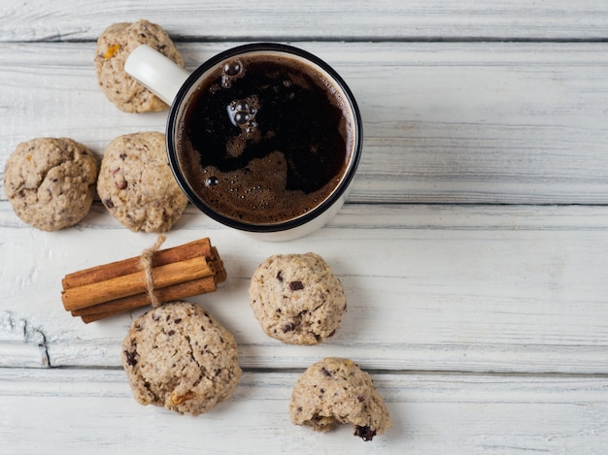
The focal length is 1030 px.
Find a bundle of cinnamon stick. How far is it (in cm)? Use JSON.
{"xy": [135, 286], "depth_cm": 49.8}
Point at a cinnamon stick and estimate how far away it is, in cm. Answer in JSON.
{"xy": [135, 282], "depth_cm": 49.8}
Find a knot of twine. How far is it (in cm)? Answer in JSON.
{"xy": [149, 269], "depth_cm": 49.7}
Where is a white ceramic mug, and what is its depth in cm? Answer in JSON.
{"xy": [208, 80], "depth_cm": 45.3}
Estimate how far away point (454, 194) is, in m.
0.517
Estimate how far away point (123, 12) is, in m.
0.524
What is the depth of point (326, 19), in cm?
52.0
